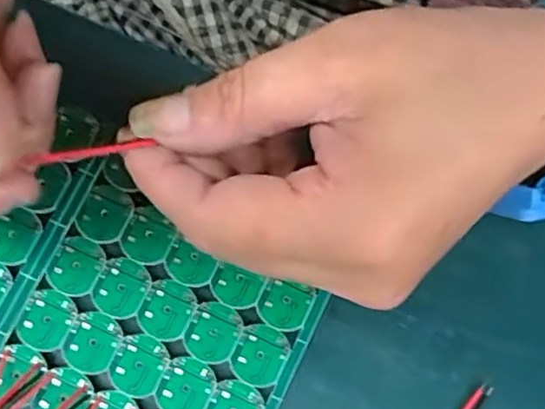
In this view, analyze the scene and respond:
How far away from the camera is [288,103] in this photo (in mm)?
176

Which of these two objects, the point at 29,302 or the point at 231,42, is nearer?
the point at 29,302

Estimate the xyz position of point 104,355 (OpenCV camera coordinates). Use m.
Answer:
(-0.059, 0.053, 0.223)

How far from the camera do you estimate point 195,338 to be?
0.227 meters

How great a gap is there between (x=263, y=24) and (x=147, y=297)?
0.159m

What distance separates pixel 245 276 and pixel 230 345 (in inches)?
1.01

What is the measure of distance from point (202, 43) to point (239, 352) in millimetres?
181

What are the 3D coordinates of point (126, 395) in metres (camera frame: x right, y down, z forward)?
(-0.051, 0.067, 0.219)

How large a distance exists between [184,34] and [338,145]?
21.0cm

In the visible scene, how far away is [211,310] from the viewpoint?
0.756 feet

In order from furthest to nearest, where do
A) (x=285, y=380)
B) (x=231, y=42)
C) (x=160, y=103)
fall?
(x=231, y=42) > (x=285, y=380) > (x=160, y=103)

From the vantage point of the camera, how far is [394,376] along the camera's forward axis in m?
0.239

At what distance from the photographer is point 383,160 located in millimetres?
161

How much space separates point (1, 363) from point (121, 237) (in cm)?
6.1

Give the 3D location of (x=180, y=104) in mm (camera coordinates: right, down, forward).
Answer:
(-26, -27, 185)

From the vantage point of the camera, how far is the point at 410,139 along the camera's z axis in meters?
0.164

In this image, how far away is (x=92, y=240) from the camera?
236 millimetres

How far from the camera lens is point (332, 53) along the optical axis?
0.568 ft

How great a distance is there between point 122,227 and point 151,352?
47 mm

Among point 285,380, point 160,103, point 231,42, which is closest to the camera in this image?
point 160,103

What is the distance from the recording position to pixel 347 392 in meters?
0.236

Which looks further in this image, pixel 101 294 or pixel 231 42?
pixel 231 42

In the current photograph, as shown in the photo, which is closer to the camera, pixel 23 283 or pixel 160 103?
pixel 160 103
